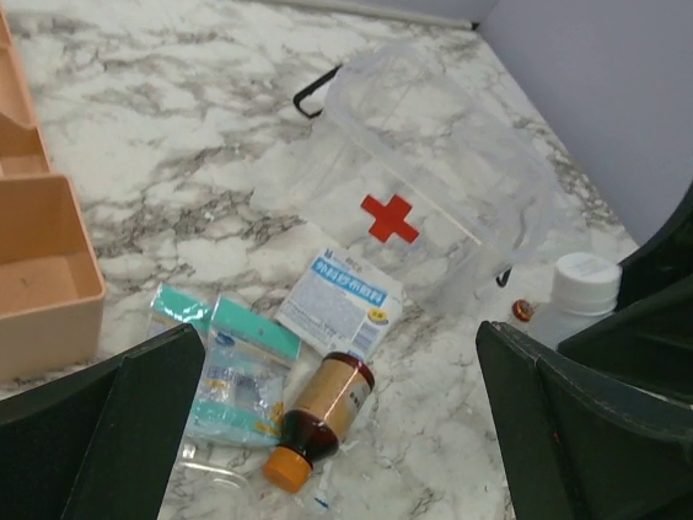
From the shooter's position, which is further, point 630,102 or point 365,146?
point 630,102

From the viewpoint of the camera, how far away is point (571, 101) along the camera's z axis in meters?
0.819

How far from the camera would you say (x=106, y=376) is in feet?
0.323

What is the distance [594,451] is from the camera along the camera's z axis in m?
0.077

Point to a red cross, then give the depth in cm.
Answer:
(390, 218), 41.9 cm

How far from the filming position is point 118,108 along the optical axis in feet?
1.434

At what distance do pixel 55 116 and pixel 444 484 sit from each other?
1.441 feet

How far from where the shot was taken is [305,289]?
15.86 inches

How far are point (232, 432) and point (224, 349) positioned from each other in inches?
2.24

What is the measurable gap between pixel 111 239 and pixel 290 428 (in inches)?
7.75

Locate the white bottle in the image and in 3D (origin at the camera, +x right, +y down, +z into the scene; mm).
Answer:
(573, 291), at (106, 15, 220)

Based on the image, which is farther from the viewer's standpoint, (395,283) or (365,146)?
(395,283)

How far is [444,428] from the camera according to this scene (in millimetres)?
410

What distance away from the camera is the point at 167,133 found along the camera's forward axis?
446 millimetres

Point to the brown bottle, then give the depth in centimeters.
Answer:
[322,414], 32.2 centimeters

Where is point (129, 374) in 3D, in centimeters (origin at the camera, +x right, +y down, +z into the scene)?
(-4.7, 2.5, 10.5)

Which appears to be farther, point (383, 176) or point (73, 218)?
point (383, 176)

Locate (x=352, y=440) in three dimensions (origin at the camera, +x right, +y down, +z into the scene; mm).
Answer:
(4, 140, 369)

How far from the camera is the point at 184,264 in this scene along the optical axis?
0.385 m

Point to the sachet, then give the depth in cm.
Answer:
[338,304], 41.0 cm

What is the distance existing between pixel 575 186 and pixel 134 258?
2.151 feet
